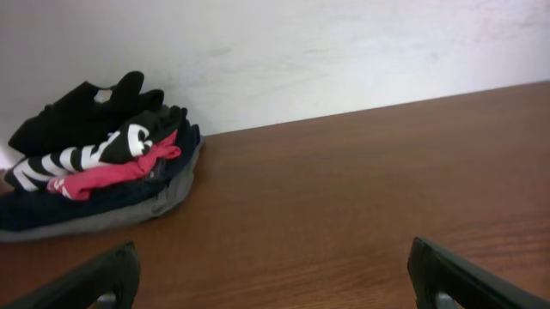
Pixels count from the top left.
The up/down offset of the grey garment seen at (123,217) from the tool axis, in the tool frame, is 169 mm down.
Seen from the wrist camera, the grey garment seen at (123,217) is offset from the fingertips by 207 mm to the left.
